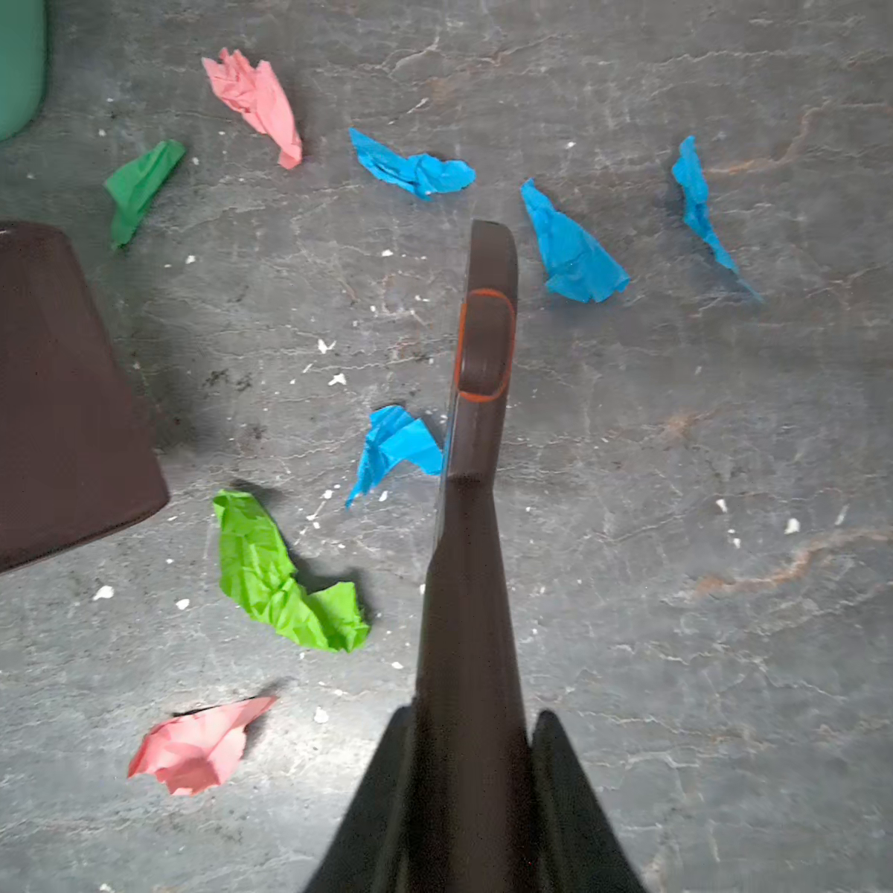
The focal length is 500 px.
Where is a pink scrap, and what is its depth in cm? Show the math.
Pixel: (250, 91)
Opposite edges: (220, 55), (300, 141)
Span in the image = sqrt((300 - 220)**2 + (141 - 55)**2) = 117 px
True span ~ 7.8 cm
Distance from the camera = focal length * true span / span in the image = 500 * 7.8 / 117 = 33.3 cm
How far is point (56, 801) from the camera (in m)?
0.311
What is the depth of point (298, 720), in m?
0.315
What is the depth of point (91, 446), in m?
0.268
